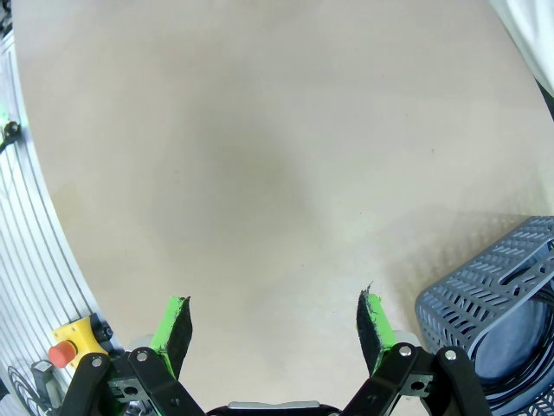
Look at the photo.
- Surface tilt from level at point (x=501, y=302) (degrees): 82 deg
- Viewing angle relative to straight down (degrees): 2 deg
